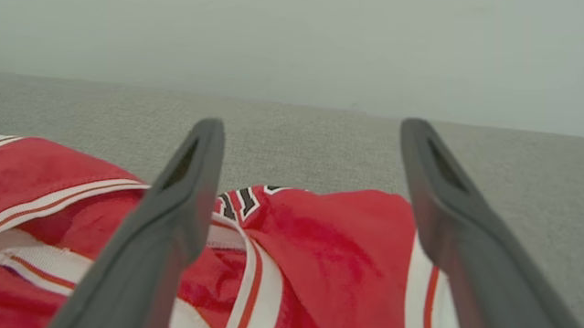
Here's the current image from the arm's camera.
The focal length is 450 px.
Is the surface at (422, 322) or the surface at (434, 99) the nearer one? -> the surface at (422, 322)
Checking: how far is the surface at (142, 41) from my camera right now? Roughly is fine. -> 621 mm
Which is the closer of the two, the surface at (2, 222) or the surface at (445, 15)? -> the surface at (2, 222)
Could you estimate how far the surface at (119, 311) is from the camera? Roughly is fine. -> 70 mm
